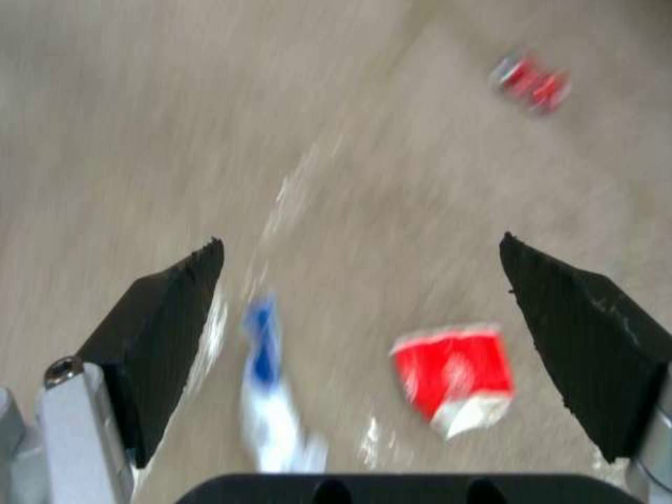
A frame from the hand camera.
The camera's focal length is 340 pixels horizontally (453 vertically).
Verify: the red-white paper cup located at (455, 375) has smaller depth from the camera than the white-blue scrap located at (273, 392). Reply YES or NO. NO.
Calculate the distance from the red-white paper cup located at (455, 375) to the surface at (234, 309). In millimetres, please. About 298 millimetres.
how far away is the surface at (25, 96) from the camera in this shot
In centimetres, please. About 44.7 centimetres.
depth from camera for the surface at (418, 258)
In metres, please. About 0.519 metres.
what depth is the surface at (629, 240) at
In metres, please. About 0.644 metres.
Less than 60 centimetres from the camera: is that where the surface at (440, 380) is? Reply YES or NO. YES.
